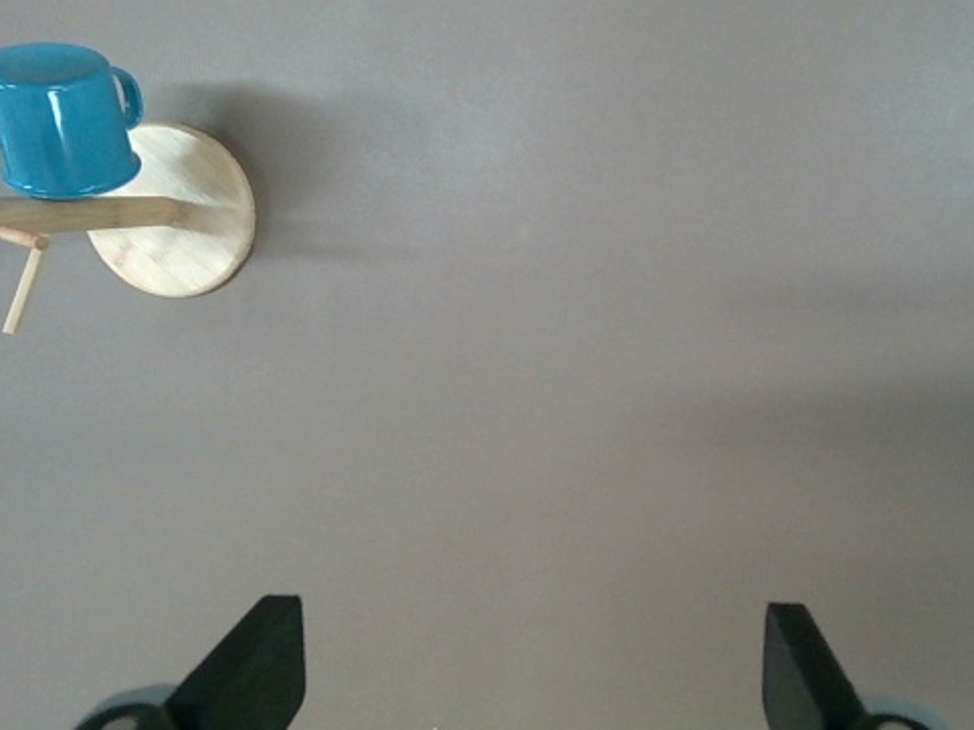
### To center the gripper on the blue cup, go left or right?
Left.

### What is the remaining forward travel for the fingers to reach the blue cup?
29.5 cm.

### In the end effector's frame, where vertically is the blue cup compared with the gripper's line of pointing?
16.9 cm up.

